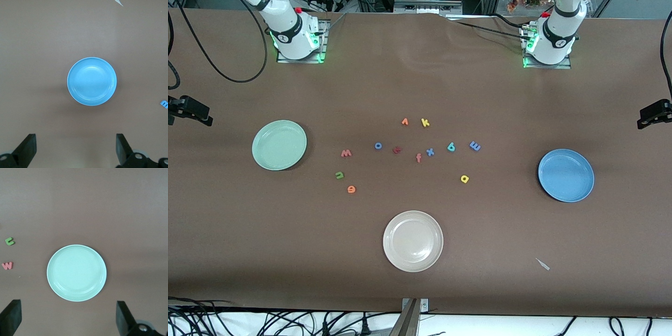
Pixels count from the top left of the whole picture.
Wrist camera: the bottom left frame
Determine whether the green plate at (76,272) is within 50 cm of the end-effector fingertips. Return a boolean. true
